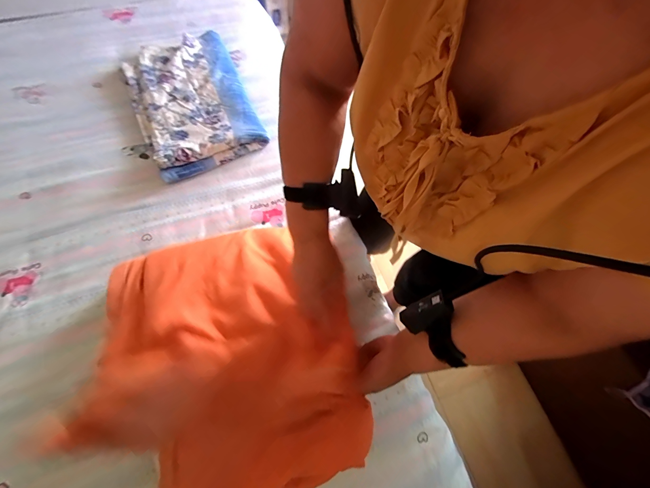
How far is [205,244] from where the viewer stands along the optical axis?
641 mm

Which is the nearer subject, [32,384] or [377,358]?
[377,358]

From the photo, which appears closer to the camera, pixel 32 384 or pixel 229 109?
pixel 32 384

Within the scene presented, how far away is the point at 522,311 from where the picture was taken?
0.319 m

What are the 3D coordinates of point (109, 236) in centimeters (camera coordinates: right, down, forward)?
(-57.6, -2.0, 78.9)

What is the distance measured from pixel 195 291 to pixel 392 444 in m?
0.518

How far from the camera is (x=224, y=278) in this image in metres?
0.566

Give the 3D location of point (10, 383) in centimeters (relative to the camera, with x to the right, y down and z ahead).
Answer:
(-67.5, 29.9, 63.4)

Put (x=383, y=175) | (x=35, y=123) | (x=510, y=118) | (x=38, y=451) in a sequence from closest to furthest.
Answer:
(x=510, y=118), (x=383, y=175), (x=38, y=451), (x=35, y=123)

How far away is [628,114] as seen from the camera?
0.140m

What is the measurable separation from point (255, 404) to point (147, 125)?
861 millimetres

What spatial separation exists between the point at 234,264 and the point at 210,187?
1.196 ft

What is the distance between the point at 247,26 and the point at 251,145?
69.2 centimetres

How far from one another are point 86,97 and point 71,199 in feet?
1.204

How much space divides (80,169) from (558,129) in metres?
1.101

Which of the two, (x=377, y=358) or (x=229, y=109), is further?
(x=229, y=109)

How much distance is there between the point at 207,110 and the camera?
881 millimetres

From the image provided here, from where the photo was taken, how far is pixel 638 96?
136mm

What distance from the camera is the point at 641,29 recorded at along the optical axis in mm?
129

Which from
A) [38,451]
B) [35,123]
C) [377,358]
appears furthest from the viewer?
[35,123]

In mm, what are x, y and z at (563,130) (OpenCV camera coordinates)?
(131, -62, 163)

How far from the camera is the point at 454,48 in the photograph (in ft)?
0.611

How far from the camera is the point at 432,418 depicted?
657 mm
